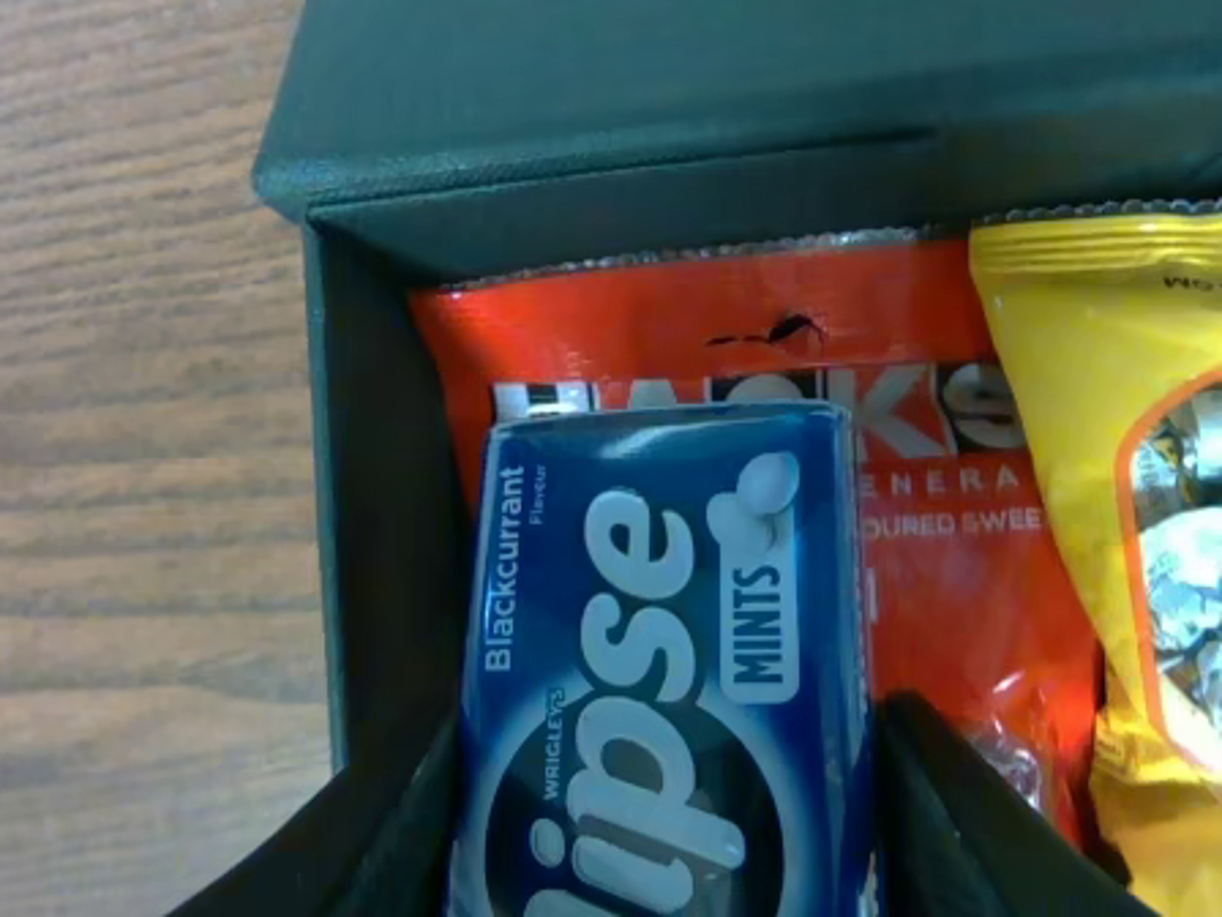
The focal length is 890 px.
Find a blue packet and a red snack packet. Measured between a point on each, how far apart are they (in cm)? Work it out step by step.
Blue packet: at (664, 689), depth ~ 7.6 cm
Red snack packet: at (838, 320), depth ~ 13.7 cm
Gap across the image ~ 4.7 cm
Depth gap = 13.7 - 7.6 = 6.1 cm
Total distance = sqrt(gap across the image**2 + depth gap**2) = sqrt(4.7**2 + 6.1**2) = 7.7 cm
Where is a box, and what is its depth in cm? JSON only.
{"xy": [574, 96], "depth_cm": 10.3}
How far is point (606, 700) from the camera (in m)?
0.077
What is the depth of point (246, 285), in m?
0.191
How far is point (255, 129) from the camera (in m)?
0.194
